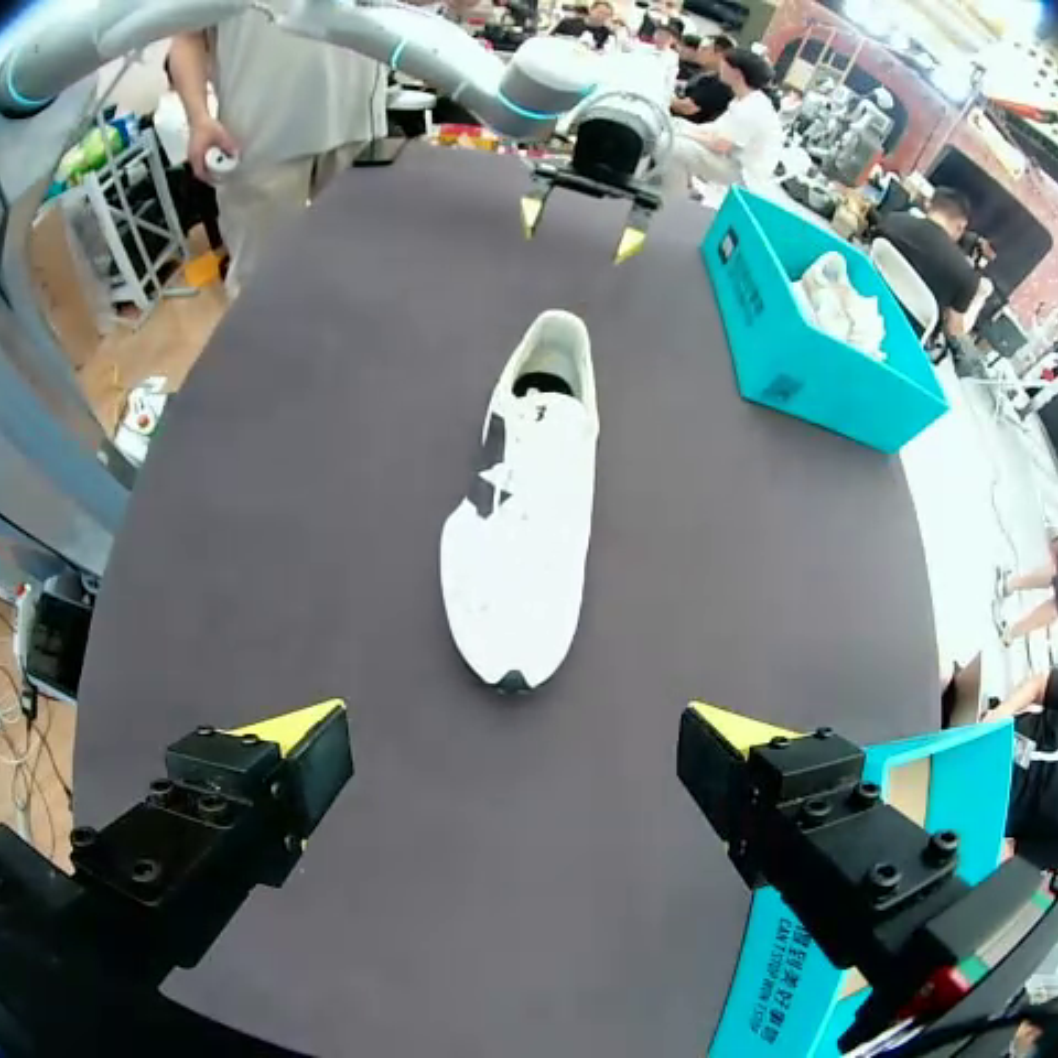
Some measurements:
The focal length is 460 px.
Keeping the shoe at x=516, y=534 where it is, which way must the shoebox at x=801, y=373 be moved to reach it, right or left? Answer: left
Is the shoe too wide for a parallel gripper with a 4cm stroke? Yes or no? Answer: yes
The shoebox stays where it is. Does the shoe need to move up or down in the image to get there? Answer: up
